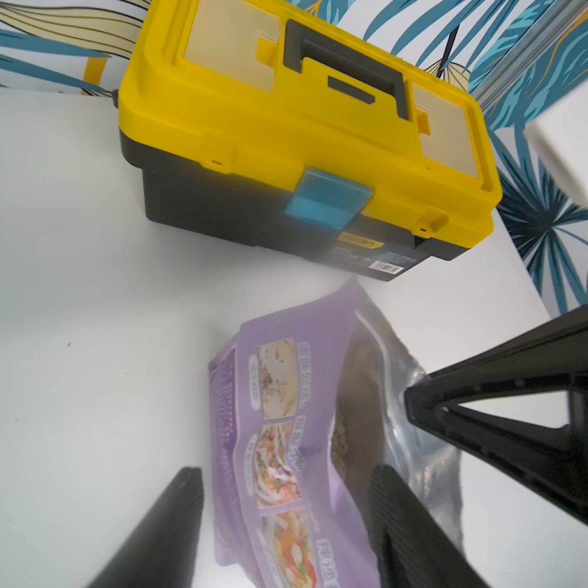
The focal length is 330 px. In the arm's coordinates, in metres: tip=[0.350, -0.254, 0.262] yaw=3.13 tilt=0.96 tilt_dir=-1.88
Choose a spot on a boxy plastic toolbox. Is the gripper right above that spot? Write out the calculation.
Boxy plastic toolbox: at (300, 145)
Spot straight below the gripper: (179, 463)
Error right in the picture ≈ 0.045 m
Error up in the picture ≈ 0.216 m
Picture right, in the arm's axes = (cos(yaw), sin(yaw)) = (cos(3.13), sin(3.13)) = (-1.000, 0.012)
Picture up, in the arm's axes = (-sin(yaw), cos(yaw)) = (-0.012, -1.000)
Move = error right × picture right + error up × picture up = 0.045 × (-1.000, 0.012) + 0.216 × (-0.012, -1.000) = (-0.048, -0.215) m
New position = tip + move = (0.350, -0.254) + (-0.048, -0.215) = (0.302, -0.469) m
Length of the move = √((-0.048)² + (-0.215)²) = 0.220 m
Lined up (within 0.02 m)? 0.220 ≥ 0.02, so no
